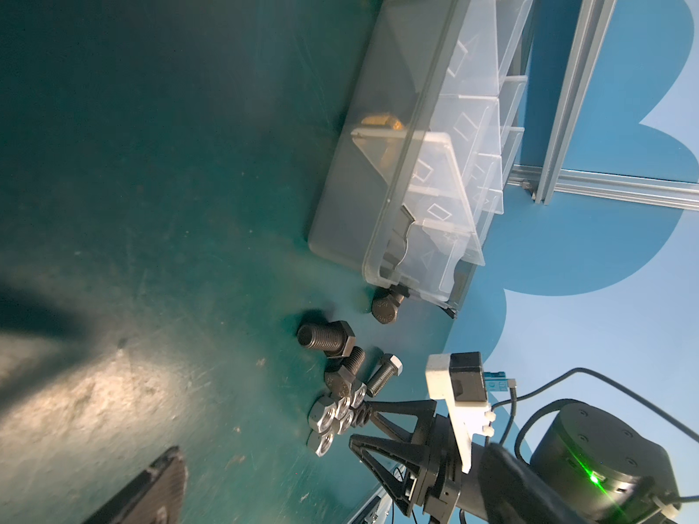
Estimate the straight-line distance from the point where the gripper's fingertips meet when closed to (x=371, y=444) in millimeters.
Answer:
218

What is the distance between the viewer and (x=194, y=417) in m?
0.135

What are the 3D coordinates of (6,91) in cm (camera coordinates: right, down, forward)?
(-7.7, -3.6, 6.3)

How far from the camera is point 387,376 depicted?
0.324 metres

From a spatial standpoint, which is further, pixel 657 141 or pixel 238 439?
pixel 657 141

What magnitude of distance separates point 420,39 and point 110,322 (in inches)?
6.55

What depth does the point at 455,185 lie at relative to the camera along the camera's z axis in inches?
6.71

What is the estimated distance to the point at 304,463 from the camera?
0.836 ft

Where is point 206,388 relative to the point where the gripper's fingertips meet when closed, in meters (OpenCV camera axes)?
(-0.064, 0.003, 0.043)

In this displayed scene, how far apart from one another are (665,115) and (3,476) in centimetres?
72.1

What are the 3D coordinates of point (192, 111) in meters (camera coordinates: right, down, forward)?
(-0.053, -0.047, 0.098)

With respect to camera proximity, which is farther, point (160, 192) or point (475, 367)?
point (475, 367)

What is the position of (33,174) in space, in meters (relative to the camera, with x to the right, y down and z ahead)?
(-0.079, -0.021, 0.070)

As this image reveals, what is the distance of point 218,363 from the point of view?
0.451 feet

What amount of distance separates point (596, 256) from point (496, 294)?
193 mm

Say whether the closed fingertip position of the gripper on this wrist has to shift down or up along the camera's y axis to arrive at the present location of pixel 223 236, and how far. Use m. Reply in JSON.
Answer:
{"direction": "up", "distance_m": 0.064}

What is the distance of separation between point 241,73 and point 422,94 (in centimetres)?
7.7

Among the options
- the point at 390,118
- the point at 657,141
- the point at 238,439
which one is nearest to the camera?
the point at 390,118

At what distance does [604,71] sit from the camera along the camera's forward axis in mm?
430

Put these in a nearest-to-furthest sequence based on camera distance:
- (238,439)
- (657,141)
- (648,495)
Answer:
(238,439) < (648,495) < (657,141)

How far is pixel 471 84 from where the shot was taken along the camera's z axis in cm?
17.0

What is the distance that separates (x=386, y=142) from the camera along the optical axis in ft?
0.467

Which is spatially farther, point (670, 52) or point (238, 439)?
point (670, 52)

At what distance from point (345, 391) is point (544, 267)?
601mm

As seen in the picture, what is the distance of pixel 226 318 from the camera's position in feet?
0.440

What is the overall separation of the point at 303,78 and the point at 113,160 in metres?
0.084

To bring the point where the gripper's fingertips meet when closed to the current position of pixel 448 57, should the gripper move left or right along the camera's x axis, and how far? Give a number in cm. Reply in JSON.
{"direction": "right", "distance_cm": 4.7}
